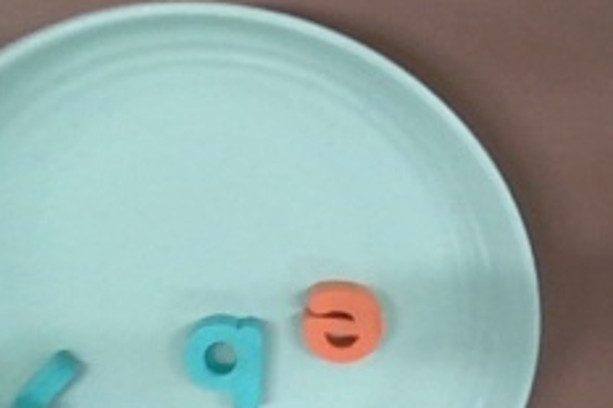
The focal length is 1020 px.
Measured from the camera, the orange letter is 32.1 cm away.
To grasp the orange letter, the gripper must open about 2.5 cm.
